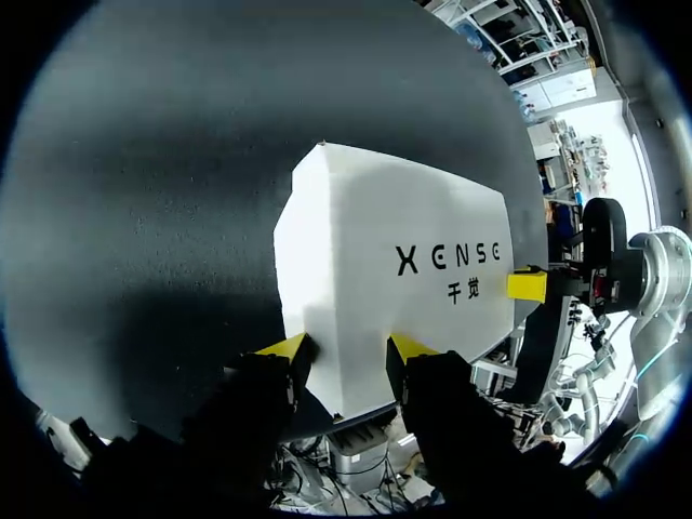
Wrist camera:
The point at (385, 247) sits 107 millimetres from the camera.
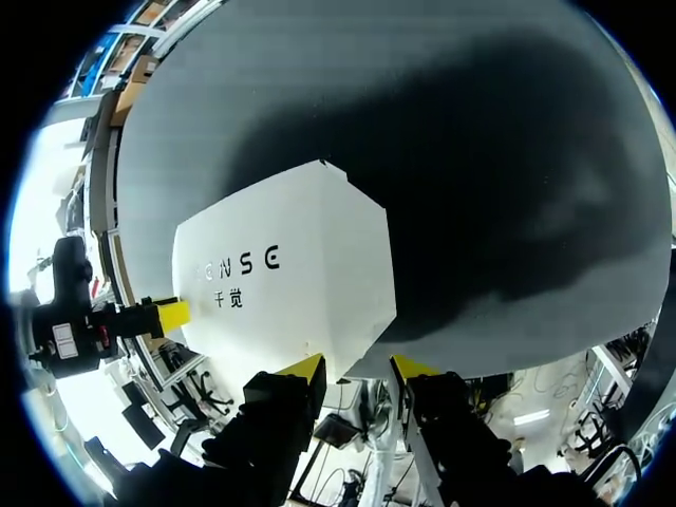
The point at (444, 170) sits 145 millimetres from the camera.
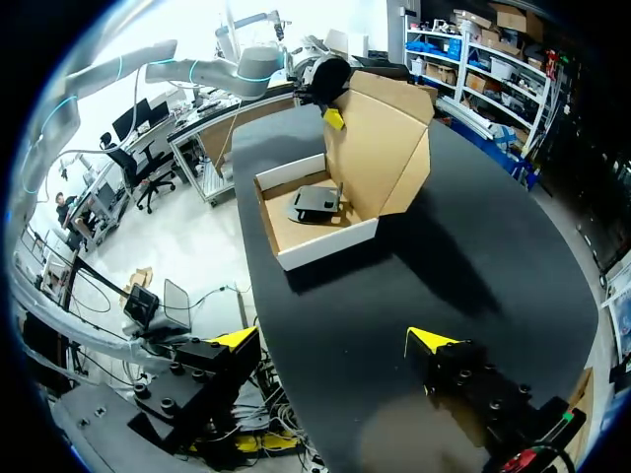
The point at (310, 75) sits 288 millimetres from the camera.
